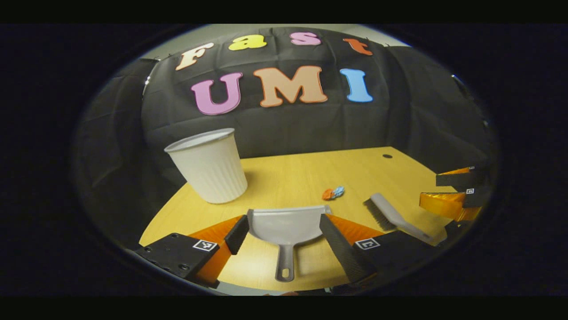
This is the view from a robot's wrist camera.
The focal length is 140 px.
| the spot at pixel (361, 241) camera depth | 0.070 m. |
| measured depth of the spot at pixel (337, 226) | 0.110 m. |
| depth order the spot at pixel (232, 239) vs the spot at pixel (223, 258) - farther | The spot at pixel (232, 239). |
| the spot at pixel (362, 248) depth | 0.062 m. |
